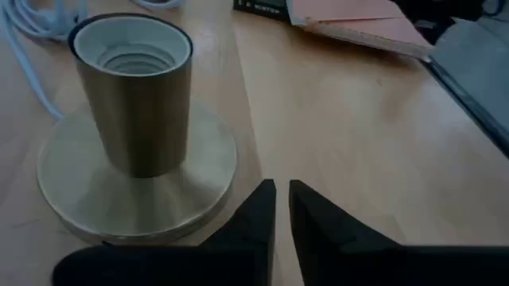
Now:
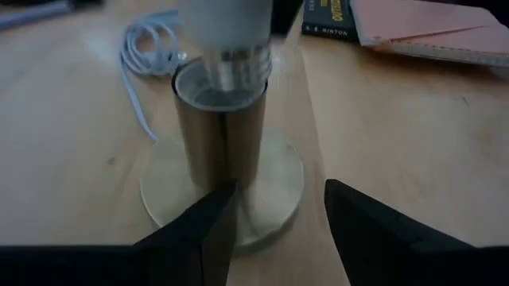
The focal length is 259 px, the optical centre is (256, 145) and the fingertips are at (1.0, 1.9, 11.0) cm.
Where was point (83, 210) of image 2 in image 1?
out of view
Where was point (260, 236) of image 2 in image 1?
[190, 218]
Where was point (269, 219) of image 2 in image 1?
[200, 200]
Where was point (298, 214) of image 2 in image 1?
[231, 195]
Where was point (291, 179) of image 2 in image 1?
[224, 160]
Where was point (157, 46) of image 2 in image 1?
[58, 3]
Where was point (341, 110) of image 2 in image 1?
[274, 89]
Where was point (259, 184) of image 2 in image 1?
[188, 164]
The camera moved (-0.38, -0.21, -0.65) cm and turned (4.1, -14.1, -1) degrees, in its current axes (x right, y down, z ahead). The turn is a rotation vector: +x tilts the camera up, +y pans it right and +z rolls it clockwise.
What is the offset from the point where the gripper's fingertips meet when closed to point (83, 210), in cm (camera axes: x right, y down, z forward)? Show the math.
Same point in image 1: out of view, so can't triangulate
Depth by eye ≈ 14.4 cm
Right of the camera ≈ -9.8 cm
Down from the camera ≈ 3.7 cm
From the fingertips = (right, down, depth) - fingertips = (-9.8, 3.7, 14.4) - (1.0, 1.9, 11.0) = (-10.8, 1.8, 3.4) cm
Would closing now pinch that exact spot? no
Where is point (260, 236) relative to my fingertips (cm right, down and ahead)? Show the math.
Same point in image 1: (190, 218)
Lens distortion: small
With the camera's turn undone = (190, 218) rotated by (-4.1, 14.1, 1) degrees = (253, 235)
Shift in x = 253 - 260 = -7 px, too small to triangulate
Depth by eye ≈ 13.5 cm
Right of the camera = (x - centre x) · depth / focal length = (260 - 256) · 13.5 / 259 = 0.2 cm
Down from the camera = (y - centre y) · depth / focal length = (236 - 145) · 13.5 / 259 = 4.7 cm
From the fingertips = (right, down, depth) - fingertips = (0.2, 4.7, 13.5) - (1.0, 1.9, 11.0) = (-0.8, 2.8, 2.5) cm
Would closing now pinch that exact spot? no
